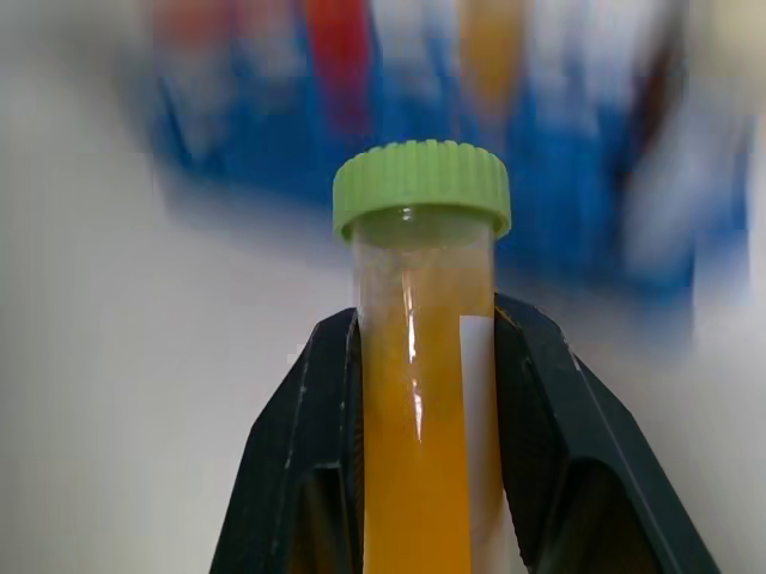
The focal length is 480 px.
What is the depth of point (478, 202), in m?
0.08
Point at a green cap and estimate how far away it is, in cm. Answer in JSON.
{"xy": [432, 172], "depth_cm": 7.7}
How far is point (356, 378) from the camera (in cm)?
7.6
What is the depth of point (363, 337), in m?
0.09
